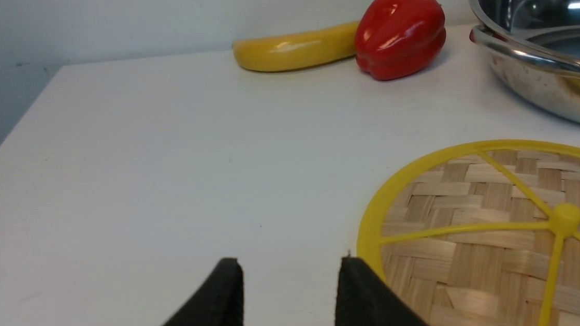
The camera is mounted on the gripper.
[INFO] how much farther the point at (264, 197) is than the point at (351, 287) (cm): 26
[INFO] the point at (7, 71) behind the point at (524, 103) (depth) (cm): 16
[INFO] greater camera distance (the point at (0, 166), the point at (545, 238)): point at (0, 166)
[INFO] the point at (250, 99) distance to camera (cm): 47
